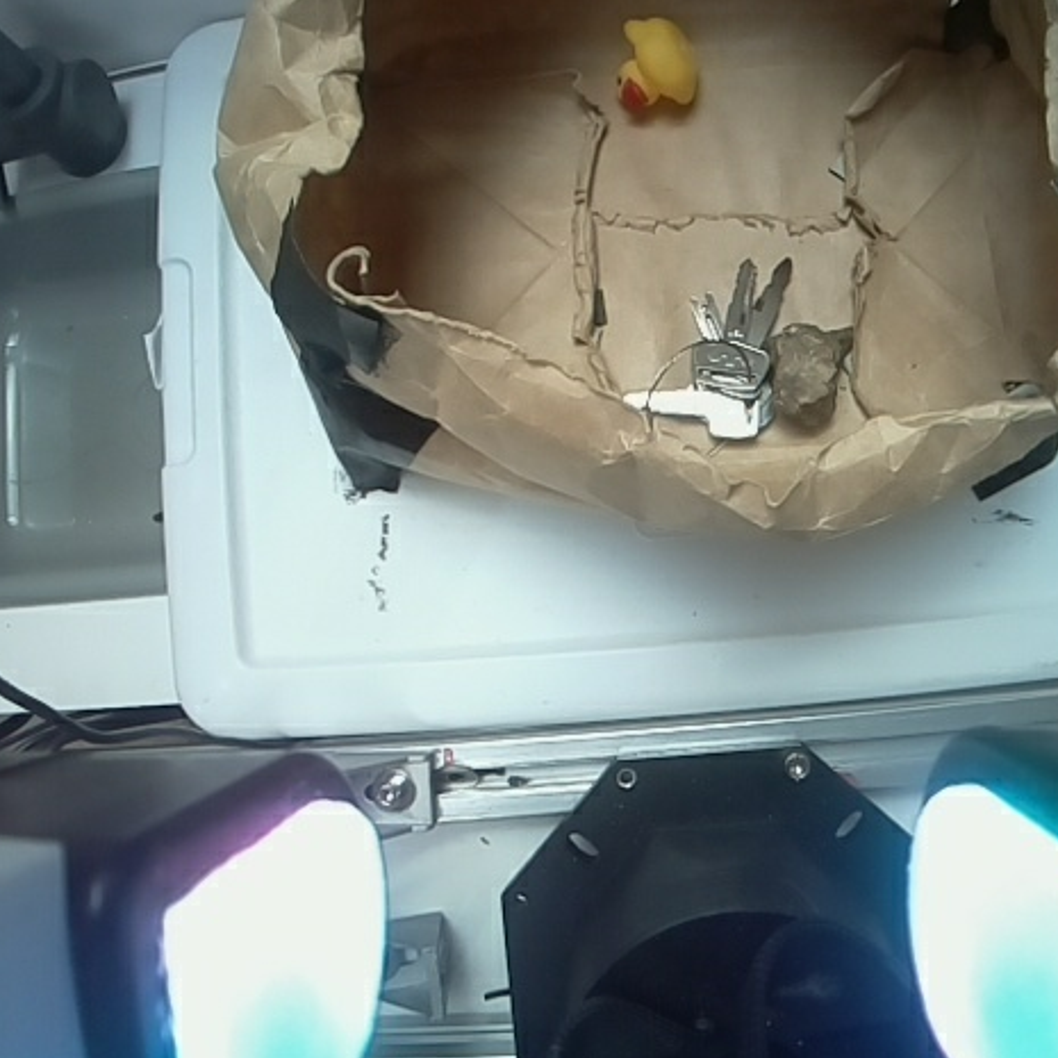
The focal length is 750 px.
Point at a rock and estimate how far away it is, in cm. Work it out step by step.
Location: (806, 369)
Opposite edges: (802, 430), (814, 326)
Span in the image = √((814 − 802)² + (430 − 326)²) = 105 px
Physical span ≈ 3.8 cm
Depth = focal length × physical span / span in the image = 750 × 3.8 / 105 = 27.1 cm
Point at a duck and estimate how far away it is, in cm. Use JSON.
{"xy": [660, 64], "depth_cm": 27.2}
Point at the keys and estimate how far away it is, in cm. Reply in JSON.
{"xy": [731, 369], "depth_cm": 28.0}
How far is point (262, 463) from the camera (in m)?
0.28
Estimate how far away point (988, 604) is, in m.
0.28
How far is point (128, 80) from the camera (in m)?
0.30
